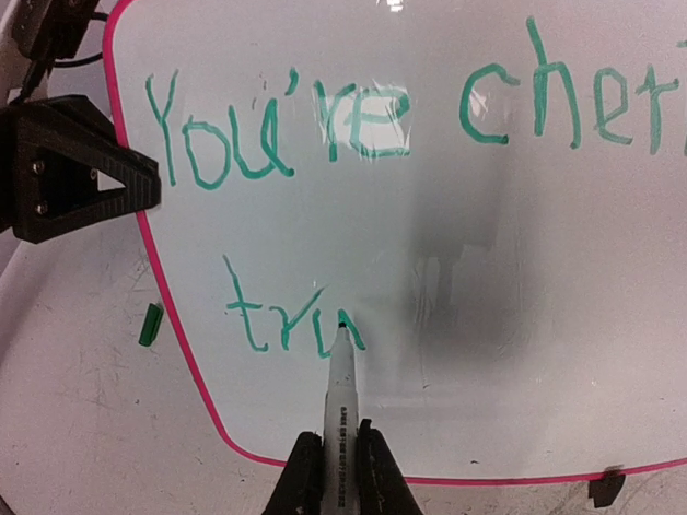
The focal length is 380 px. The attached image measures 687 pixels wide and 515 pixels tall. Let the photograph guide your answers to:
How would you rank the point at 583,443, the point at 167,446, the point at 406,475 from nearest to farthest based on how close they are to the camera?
1. the point at 583,443
2. the point at 406,475
3. the point at 167,446

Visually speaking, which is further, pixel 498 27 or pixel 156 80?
pixel 156 80

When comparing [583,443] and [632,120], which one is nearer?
[632,120]

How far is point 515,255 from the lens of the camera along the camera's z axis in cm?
13.0

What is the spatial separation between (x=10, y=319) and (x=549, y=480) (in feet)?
2.13

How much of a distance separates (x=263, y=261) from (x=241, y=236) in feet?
0.05

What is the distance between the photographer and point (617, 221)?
114mm

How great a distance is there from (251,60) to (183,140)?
1.76 inches

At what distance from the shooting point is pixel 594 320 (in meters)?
0.13

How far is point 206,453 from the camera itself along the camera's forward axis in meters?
0.26

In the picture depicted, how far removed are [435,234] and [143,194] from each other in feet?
0.41

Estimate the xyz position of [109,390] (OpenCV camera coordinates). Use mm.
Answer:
(-227, 131, 303)

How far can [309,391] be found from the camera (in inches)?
7.27

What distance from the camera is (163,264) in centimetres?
17.2

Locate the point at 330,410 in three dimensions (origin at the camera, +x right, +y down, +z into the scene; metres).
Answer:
(-0.003, 0.043, 0.100)

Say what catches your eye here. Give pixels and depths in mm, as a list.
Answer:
- whiteboard [565,323]: 136 mm
- marker [341,394]: 106 mm

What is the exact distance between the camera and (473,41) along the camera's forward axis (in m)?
0.10

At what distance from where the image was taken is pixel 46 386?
0.32 m
